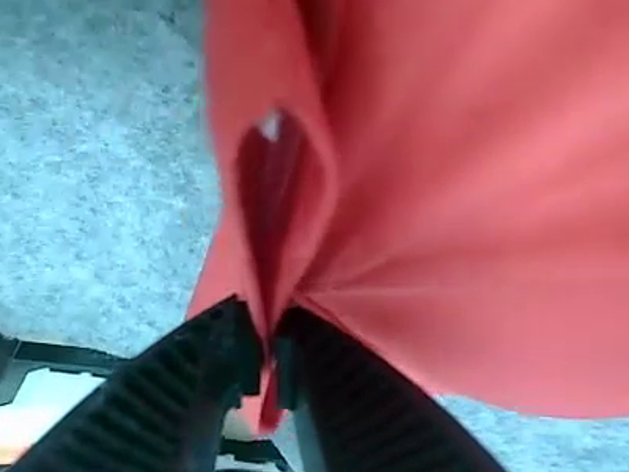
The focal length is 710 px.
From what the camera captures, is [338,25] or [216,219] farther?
[216,219]

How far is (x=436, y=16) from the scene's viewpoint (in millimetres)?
124

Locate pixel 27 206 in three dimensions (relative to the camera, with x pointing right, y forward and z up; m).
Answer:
(-0.073, 0.182, 0.007)

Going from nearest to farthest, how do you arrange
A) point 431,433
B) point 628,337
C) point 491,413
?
point 431,433 < point 628,337 < point 491,413

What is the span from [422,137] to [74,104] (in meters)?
0.08

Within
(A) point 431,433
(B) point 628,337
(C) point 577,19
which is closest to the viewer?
(A) point 431,433

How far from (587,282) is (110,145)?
0.11 m

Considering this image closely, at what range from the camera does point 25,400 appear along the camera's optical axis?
23.9 centimetres

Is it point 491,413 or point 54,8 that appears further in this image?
point 491,413

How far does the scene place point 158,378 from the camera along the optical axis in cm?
10.8

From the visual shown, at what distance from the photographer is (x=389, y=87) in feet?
0.44

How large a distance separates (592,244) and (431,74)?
0.05 meters

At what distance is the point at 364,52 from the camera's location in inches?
5.11

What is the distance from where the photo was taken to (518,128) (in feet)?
0.45

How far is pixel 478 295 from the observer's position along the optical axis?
0.17 m

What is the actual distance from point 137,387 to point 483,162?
0.261ft

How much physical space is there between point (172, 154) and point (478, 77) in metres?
0.07

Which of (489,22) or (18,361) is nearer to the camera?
(489,22)

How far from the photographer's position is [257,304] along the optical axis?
130 millimetres

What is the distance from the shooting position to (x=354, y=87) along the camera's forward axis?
0.443ft

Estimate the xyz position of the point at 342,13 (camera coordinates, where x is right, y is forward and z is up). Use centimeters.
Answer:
(0.5, 12.6, 3.9)

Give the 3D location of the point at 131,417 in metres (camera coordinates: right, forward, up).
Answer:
(-0.025, 0.100, -0.025)
